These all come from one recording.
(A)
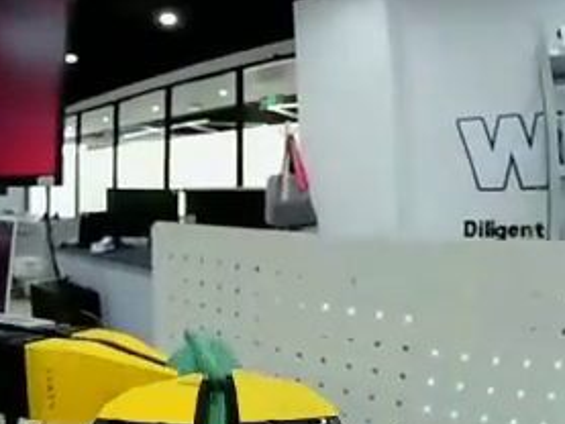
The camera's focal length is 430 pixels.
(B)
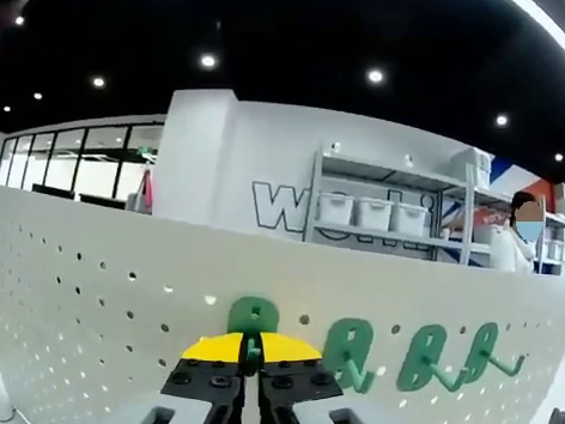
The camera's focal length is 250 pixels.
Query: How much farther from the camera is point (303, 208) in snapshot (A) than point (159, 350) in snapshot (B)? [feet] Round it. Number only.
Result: 9
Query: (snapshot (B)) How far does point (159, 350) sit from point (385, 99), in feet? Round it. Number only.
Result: 10
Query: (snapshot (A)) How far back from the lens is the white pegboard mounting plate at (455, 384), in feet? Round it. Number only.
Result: 1
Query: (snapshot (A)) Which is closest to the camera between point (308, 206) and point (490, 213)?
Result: point (490, 213)
